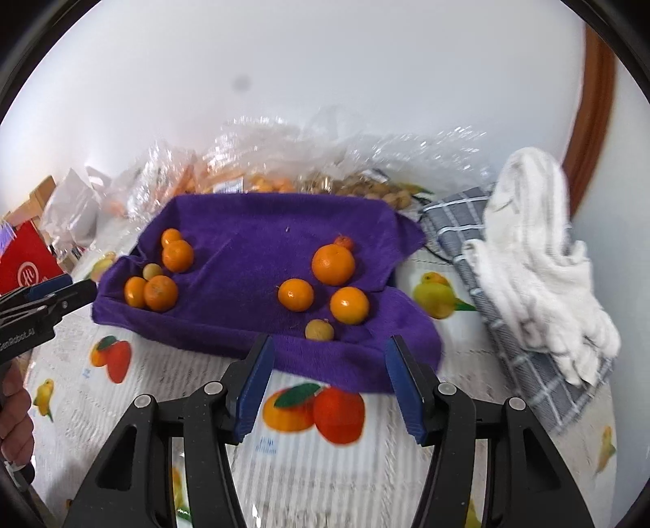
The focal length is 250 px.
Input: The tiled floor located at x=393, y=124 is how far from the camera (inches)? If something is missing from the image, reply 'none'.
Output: none
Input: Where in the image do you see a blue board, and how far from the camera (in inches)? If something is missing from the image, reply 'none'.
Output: none
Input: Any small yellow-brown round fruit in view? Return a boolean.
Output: true
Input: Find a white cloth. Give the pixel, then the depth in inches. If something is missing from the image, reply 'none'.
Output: x=540, y=260, 7.0 inches
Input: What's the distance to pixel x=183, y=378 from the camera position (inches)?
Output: 7.6
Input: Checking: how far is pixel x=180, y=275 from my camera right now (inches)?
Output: 10.5
